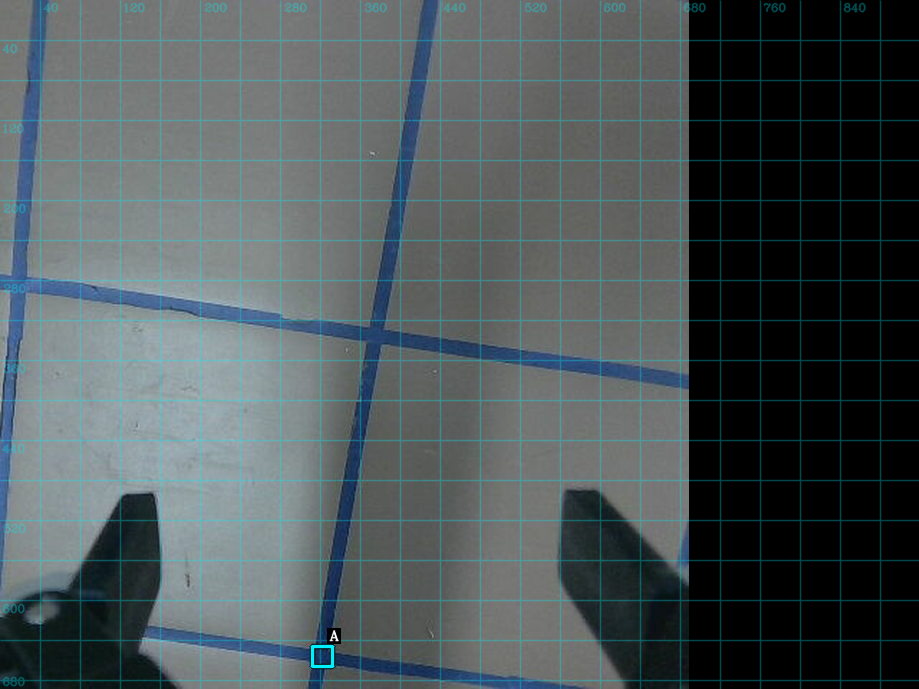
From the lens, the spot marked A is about 19.1 inches away.
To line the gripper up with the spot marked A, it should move 0.4 inches to the left and 9.9 inches down.
